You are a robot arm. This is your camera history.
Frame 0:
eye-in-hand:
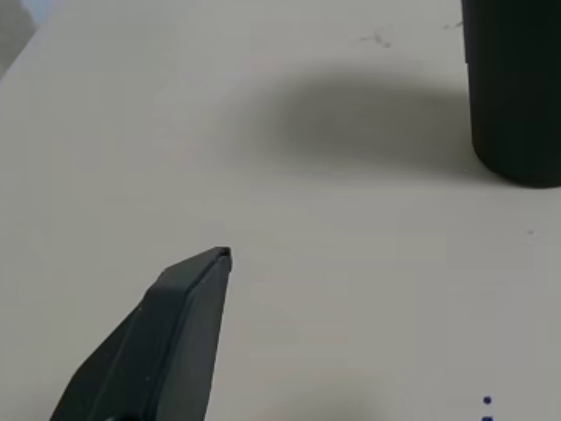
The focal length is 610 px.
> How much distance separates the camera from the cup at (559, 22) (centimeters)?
20.9
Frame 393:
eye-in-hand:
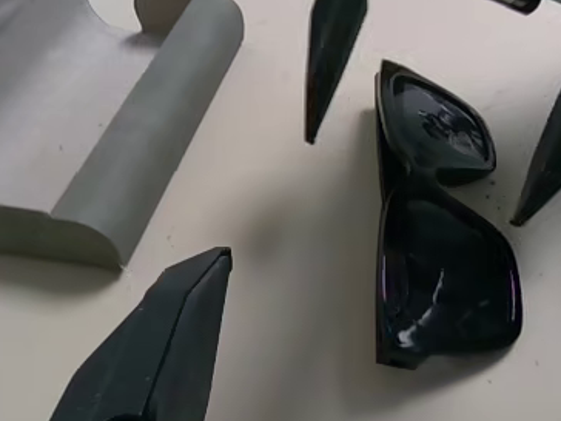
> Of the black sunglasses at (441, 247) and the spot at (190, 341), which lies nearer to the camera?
spot at (190, 341)
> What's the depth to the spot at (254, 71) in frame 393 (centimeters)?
31.4
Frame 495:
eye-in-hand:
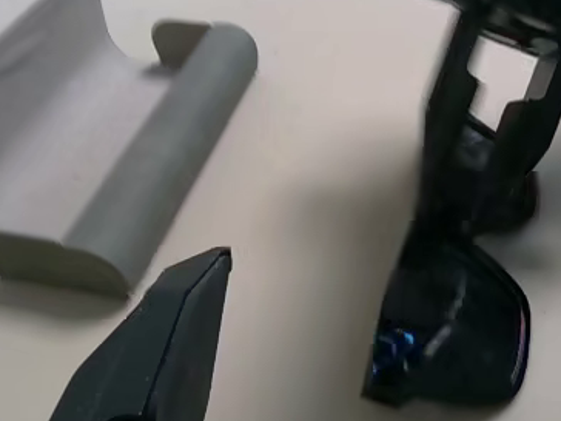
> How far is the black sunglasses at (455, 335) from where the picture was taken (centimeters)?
19.4
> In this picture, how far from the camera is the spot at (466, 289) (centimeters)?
20.5
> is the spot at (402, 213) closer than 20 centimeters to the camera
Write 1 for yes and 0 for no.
0
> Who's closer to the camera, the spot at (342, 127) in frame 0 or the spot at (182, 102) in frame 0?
spot at (342, 127) in frame 0
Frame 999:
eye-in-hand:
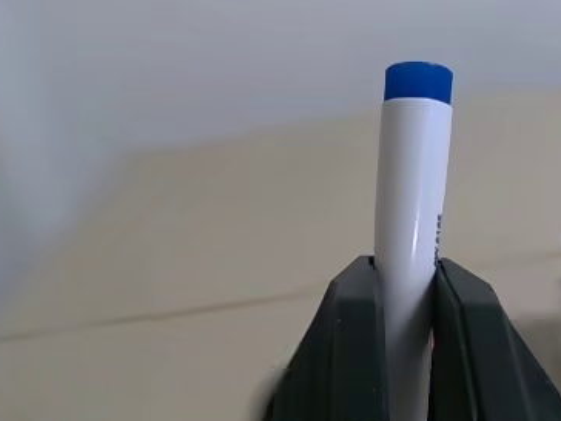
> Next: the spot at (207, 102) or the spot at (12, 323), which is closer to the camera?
spot at (12, 323)
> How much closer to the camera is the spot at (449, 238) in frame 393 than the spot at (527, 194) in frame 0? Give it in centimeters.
6.1
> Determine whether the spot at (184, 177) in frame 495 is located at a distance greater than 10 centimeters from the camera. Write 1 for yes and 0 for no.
1
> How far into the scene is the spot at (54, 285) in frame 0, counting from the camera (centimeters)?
31.7
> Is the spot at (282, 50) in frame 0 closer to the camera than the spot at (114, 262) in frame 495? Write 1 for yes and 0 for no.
0
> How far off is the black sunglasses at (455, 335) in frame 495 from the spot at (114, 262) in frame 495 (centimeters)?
11.9
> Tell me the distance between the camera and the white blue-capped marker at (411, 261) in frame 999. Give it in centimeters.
11.7
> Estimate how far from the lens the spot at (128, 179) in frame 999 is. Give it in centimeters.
95.6
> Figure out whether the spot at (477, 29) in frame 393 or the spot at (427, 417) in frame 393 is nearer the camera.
spot at (427, 417) in frame 393
